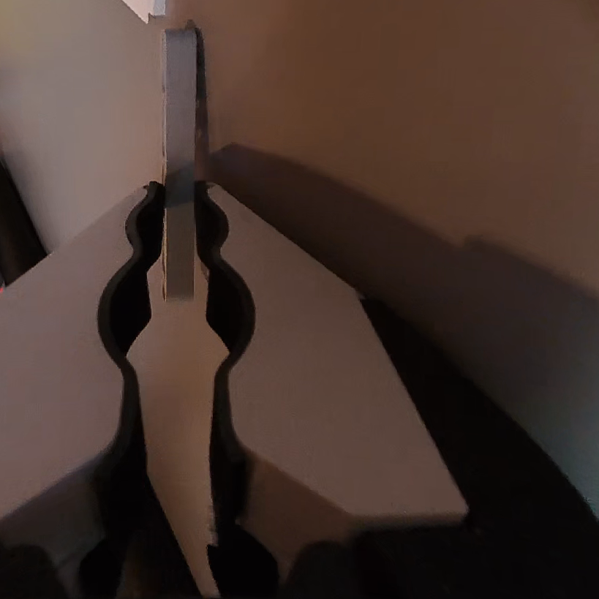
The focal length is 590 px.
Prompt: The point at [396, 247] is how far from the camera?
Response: 4.0 in

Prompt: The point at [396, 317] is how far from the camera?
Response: 3.8 in

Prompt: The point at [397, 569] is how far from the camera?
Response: 2.6 in

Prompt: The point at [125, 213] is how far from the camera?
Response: 4.4 in

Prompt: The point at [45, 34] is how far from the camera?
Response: 9.8 in

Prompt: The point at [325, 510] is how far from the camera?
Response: 2.7 in

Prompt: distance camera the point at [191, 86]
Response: 5.4 in

